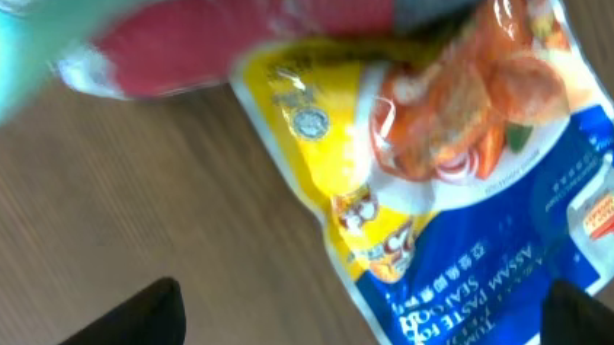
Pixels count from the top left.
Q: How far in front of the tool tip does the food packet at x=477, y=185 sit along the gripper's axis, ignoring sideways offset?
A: About 8 cm.
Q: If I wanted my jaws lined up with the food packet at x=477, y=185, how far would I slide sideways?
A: Right 5 cm.
